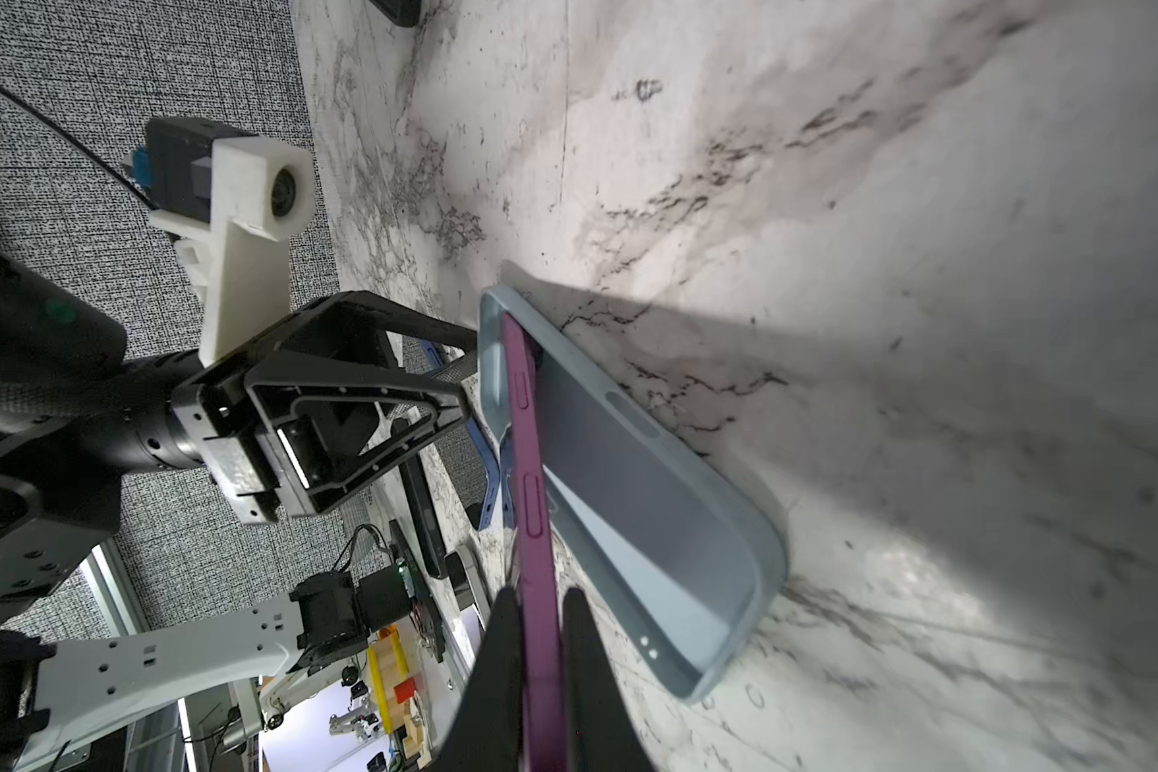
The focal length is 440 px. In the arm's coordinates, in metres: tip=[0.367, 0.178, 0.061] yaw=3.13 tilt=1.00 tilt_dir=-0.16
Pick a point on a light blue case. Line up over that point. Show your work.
Light blue case: pixel (651, 515)
Going straight down, the gripper lands at: (700, 520)
Error right in the image ≈ -0.017 m
Error up in the image ≈ -0.009 m
Image right, in the arm's axes = (cos(yaw), sin(yaw)) = (cos(3.13), sin(3.13)) = (-1.000, 0.012)
Image up, in the arm's axes = (-sin(yaw), cos(yaw)) = (-0.012, -1.000)
Move = error right × image right + error up × image up = -0.017 × (-1.000, 0.012) + (-0.009) × (-0.012, -1.000) = (0.017, 0.009) m
Goal = tip + move = (0.367, 0.178) + (0.017, 0.009) = (0.384, 0.187) m
Distance to move = √(0.017² + 0.009²) = 0.019 m
Lined up before moving (within 0.02 m)? 0.019 < 0.02, so yes
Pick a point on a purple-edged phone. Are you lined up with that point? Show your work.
Purple-edged phone: pixel (529, 461)
Going straight down, the gripper lands at: (700, 520)
Error right in the image ≈ -0.025 m
Error up in the image ≈ 0.019 m
Image right, in the arm's axes = (cos(yaw), sin(yaw)) = (cos(3.13), sin(3.13)) = (-1.000, 0.012)
Image up, in the arm's axes = (-sin(yaw), cos(yaw)) = (-0.012, -1.000)
Move = error right × image right + error up × image up = -0.025 × (-1.000, 0.012) + 0.019 × (-0.012, -1.000) = (0.025, -0.019) m
Goal = tip + move = (0.367, 0.178) + (0.025, -0.019) = (0.392, 0.159) m
Distance to move = √(0.025² + (-0.019)²) = 0.031 m
Lined up (within 0.02 m)? 0.031 ≥ 0.02, so no
